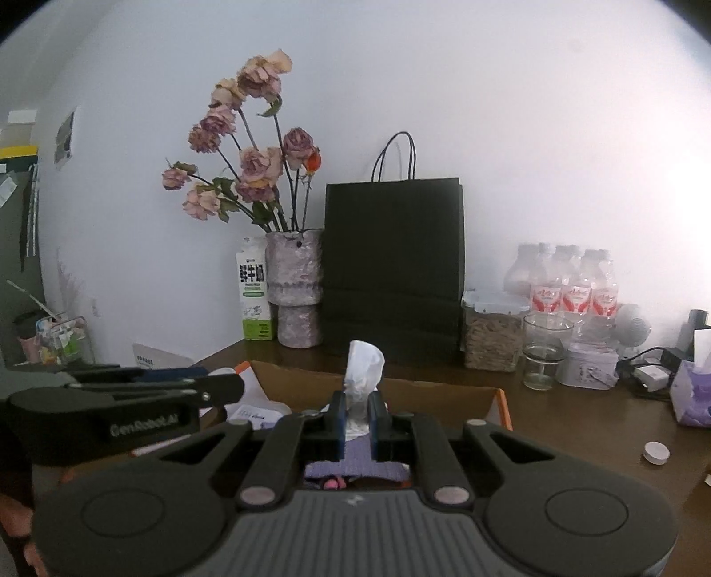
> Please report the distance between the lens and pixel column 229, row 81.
approximately 459 mm
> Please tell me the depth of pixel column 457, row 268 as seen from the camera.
approximately 511 mm
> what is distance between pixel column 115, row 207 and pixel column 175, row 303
approximately 537 mm
